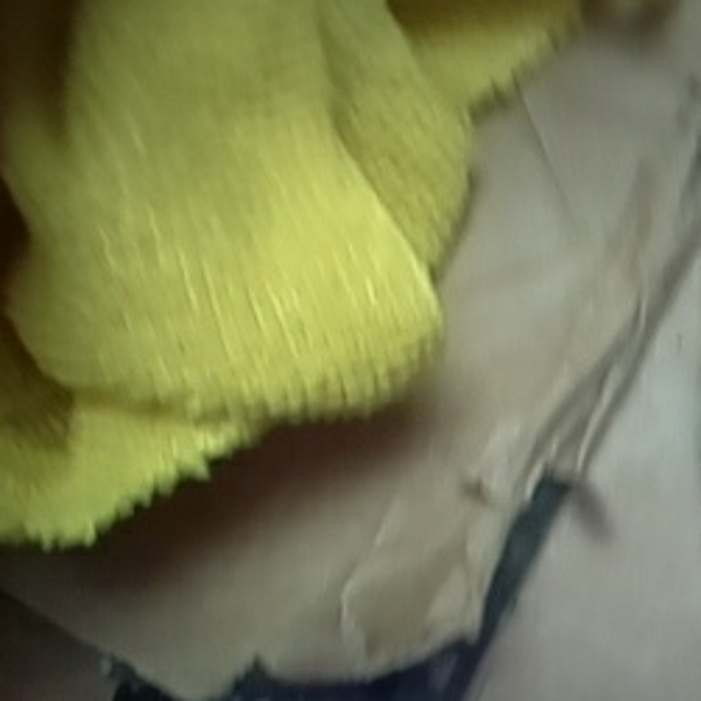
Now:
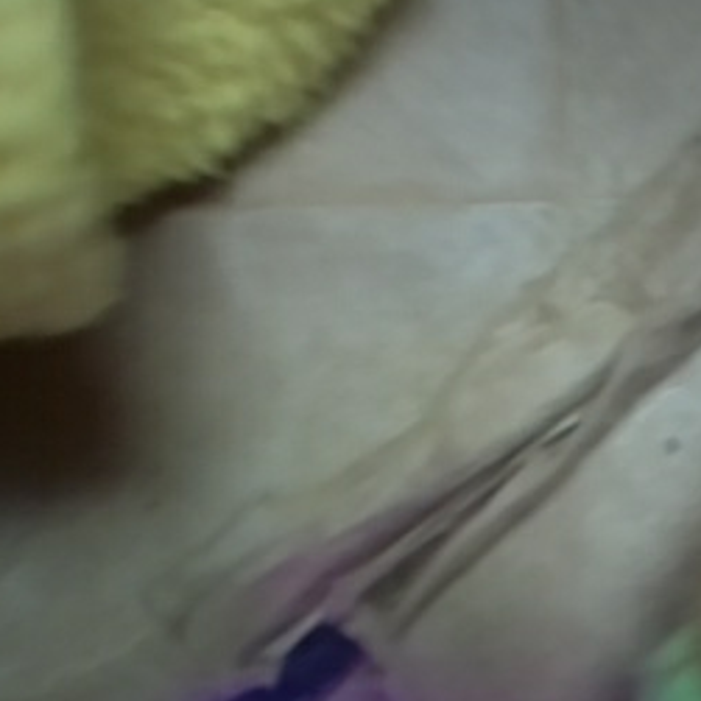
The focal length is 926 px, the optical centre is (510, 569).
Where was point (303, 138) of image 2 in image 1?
[457, 266]
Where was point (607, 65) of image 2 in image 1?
[581, 178]
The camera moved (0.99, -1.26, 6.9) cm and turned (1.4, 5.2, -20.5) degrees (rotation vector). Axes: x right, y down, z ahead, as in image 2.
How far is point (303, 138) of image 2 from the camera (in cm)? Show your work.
Same point in image 1: (457, 266)
Lens distortion: too large to triangulate
Depth ≈ 6.1 cm
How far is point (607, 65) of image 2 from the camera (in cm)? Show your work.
Same point in image 1: (581, 178)
Lens distortion: too large to triangulate
Depth ≈ 6.1 cm
